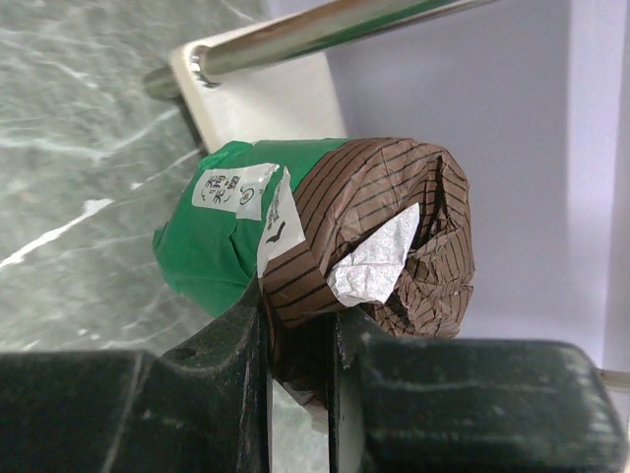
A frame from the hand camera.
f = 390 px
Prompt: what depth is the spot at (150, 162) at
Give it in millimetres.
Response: About 323 mm.

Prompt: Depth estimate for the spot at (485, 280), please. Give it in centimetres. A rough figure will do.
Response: It's 55 cm away.

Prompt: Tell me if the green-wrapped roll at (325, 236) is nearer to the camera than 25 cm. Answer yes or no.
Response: yes

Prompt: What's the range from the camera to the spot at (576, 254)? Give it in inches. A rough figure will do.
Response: Roughly 19 in.

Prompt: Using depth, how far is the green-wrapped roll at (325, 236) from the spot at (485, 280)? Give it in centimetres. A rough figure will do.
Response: I'd say 50 cm.

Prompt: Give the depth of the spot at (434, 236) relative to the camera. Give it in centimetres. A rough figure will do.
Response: 15 cm, roughly.

